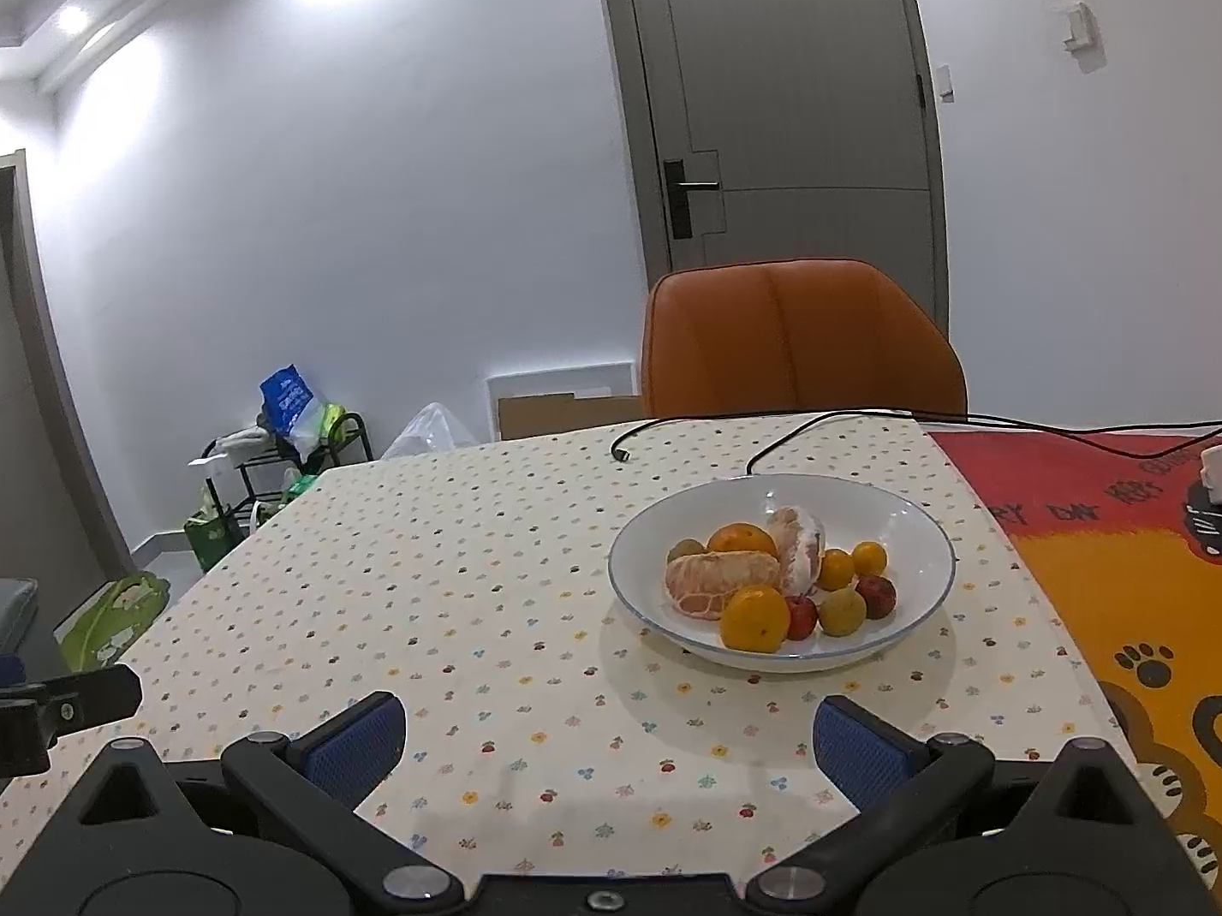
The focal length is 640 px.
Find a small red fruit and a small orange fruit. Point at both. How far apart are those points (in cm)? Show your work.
Small red fruit: pixel (875, 588), depth ≈ 33.8 cm
Small orange fruit: pixel (756, 620), depth ≈ 31.5 cm
Difference across the image ≈ 7.7 cm
Depth difference = 33.8 - 31.5 = 2.3 cm
Distance = sqrt(difference across the image^2 + depth difference^2) = sqrt(7.7^2 + 2.3^2) = 8.0 cm
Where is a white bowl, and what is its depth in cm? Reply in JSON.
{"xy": [855, 511], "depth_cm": 41.5}
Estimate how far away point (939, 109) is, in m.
1.280
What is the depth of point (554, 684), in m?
0.345
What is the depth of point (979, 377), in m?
1.474
